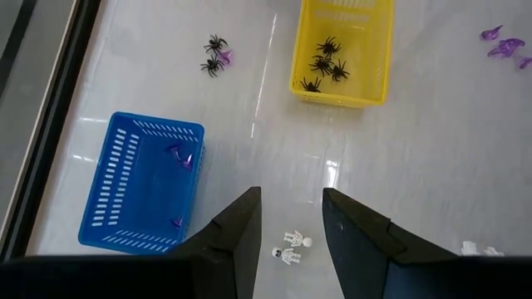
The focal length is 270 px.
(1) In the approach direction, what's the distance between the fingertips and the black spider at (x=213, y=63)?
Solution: 12.0 in
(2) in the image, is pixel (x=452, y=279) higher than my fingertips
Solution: No
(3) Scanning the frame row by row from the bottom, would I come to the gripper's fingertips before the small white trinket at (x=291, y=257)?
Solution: No
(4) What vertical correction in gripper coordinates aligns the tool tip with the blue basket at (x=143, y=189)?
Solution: 4.4 in down
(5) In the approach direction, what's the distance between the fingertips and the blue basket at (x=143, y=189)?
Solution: 8.5 in
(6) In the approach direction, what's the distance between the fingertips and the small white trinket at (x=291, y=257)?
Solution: 6.7 in
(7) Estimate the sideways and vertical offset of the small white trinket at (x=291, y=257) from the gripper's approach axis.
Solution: 0.7 in right, 7.1 in down
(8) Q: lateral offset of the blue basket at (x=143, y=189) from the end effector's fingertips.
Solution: 6.9 in left
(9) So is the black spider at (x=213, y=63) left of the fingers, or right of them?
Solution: Left
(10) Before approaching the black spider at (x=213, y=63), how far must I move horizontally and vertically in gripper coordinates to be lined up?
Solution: 3.5 in left, 1.7 in up
